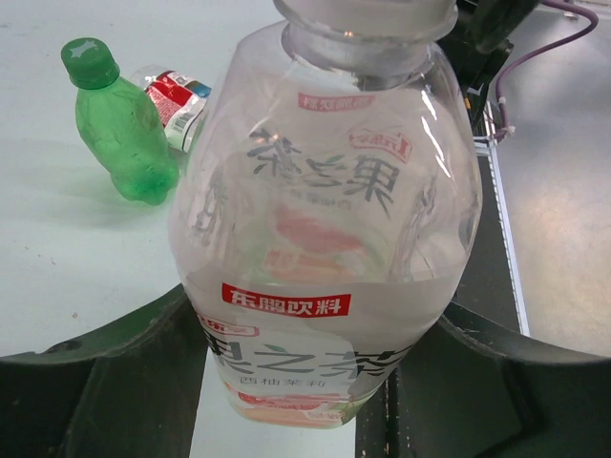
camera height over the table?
334 millimetres
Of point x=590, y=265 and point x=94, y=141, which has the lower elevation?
point x=590, y=265
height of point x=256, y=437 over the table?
0 millimetres
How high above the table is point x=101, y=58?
156 millimetres
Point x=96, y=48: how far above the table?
159 millimetres
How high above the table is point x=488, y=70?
106 millimetres
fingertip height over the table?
192 millimetres
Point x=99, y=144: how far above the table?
95 millimetres
